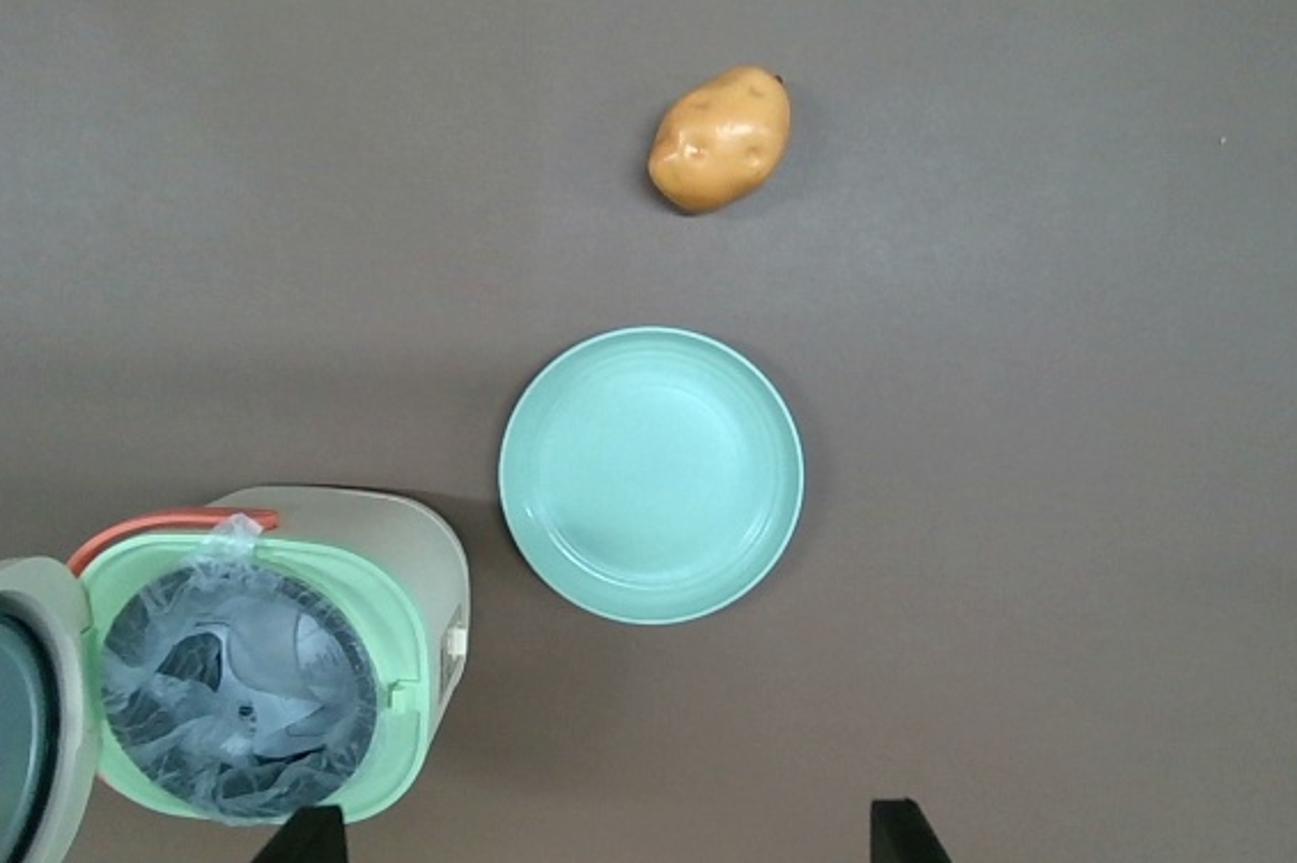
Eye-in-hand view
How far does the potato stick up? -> Approximately 2.0 inches
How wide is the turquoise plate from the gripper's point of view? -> Approximately 7.8 inches
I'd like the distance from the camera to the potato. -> Approximately 20.1 inches
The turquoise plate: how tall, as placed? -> Approximately 0.7 inches
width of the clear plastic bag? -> Approximately 5.6 inches
